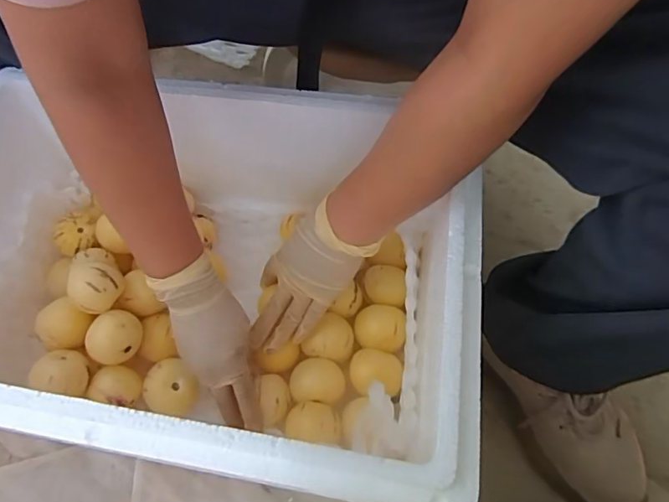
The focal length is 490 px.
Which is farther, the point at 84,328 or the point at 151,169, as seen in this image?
the point at 84,328

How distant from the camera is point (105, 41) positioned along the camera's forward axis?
294 millimetres

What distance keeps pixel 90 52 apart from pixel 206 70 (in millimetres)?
519

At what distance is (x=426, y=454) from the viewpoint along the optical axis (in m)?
0.36

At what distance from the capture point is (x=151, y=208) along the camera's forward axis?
362 mm

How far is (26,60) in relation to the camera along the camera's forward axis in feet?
0.94

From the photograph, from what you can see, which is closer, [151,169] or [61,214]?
[151,169]

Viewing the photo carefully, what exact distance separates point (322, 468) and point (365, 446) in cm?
14.0

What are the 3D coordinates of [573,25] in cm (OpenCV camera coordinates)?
(10.4, -9.9, 21.6)

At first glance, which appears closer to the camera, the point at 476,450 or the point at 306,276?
the point at 476,450

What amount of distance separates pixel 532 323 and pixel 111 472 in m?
0.43

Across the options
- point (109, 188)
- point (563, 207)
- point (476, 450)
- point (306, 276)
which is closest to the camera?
point (476, 450)

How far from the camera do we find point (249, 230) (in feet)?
1.92

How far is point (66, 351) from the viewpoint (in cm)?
45.3

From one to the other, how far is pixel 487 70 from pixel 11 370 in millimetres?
493

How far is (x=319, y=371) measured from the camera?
477 mm

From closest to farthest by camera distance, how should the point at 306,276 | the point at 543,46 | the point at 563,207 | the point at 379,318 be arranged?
the point at 543,46, the point at 306,276, the point at 379,318, the point at 563,207

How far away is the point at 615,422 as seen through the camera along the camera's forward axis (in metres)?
0.48

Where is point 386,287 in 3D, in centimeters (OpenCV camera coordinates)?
(5.0, 3.4, 50.2)

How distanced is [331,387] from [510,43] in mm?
341

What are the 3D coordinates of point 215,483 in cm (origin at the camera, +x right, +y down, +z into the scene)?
(-11.7, 22.3, 49.1)

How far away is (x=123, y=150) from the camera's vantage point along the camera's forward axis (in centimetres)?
33.5

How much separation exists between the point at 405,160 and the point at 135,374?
0.33 metres
